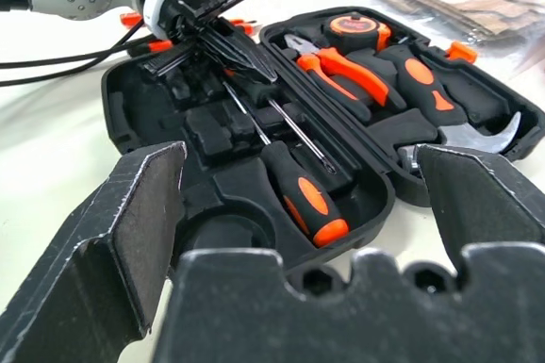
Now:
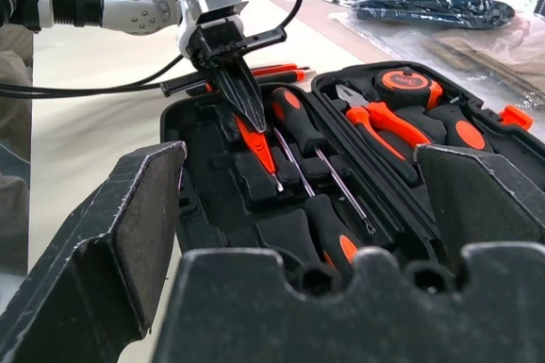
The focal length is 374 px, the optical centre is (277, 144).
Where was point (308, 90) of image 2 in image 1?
[257, 41]
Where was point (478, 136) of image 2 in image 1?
[427, 72]
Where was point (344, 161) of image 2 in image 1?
[298, 108]
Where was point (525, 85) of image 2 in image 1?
[469, 22]
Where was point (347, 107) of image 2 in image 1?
[297, 55]
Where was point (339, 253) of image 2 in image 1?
[299, 195]
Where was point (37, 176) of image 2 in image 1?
out of view
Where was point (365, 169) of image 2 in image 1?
[319, 113]
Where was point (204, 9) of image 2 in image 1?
moved
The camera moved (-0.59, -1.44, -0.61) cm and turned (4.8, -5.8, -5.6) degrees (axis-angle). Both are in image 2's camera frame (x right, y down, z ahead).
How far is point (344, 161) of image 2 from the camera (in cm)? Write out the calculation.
In image 1: (298, 108)
Lens distortion: small
With the camera's turn undone = (298, 108) rotated by (-4.8, 5.8, 5.6) degrees = (338, 143)
Disparity in y = 143 - 161 = -18 px
Pixels from centre = 143 - 144 = -1 px
Depth = (focal length * move down - pixels from centre * move ahead) / disparity = (374 * (-1.44) - (-1) * (-0.61)) / (-18) = (-538.56 - 0.61) / (-18) = -539.17 / (-18) = 30.0 cm
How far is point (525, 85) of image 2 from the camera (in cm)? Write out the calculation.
In image 1: (469, 22)
Lens distortion: small
With the camera's turn undone = (469, 22) rotated by (-4.8, 5.8, 5.6) degrees = (525, 71)
Disparity in y = 71 - 85 = -14 px
Pixels from centre = 71 - 144 = -73 px
Depth = (focal length * move down - pixels from centre * move ahead) / disparity = (374 * (-1.44) - (-73) * (-0.61)) / (-14) = (-538.56 - 44.53) / (-14) = -583.09 / (-14) = 41.6 cm
